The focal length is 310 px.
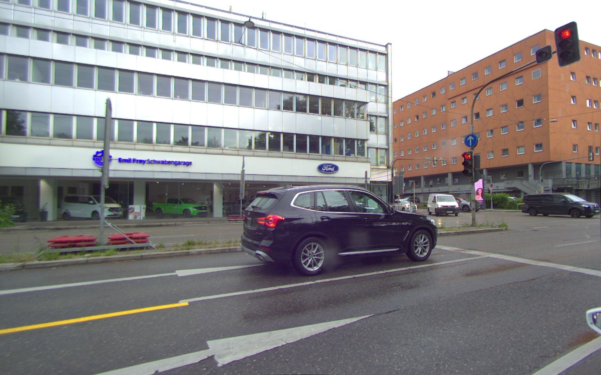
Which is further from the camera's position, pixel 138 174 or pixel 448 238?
pixel 138 174

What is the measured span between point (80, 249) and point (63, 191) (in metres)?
27.1

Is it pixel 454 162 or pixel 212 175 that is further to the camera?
pixel 454 162

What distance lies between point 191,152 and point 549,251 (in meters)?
22.2

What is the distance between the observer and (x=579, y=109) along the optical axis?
53.2 m

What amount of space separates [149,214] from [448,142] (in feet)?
208

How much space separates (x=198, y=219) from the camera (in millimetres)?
20736

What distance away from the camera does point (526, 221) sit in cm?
1680

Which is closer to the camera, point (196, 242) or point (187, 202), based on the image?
point (196, 242)

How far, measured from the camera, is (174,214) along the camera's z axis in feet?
76.8

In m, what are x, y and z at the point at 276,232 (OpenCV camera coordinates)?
(-0.46, 0.74, 5.51)

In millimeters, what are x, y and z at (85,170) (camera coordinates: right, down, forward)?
(-14999, -1289, 21257)

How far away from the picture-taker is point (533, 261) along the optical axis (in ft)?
22.2

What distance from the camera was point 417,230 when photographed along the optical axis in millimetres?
6969

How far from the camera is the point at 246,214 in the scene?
6001 millimetres

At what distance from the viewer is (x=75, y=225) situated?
59.0 feet

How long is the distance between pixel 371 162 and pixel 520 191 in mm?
32599

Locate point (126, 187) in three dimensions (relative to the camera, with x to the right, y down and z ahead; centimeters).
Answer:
(-2014, -27, 3523)

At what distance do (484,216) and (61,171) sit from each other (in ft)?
84.7

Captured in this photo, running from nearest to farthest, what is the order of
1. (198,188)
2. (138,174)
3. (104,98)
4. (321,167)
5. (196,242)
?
(104,98), (196,242), (138,174), (321,167), (198,188)

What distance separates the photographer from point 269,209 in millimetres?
5488

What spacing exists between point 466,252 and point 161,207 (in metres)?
24.5

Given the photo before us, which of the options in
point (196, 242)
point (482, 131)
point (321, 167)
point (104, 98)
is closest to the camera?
point (104, 98)
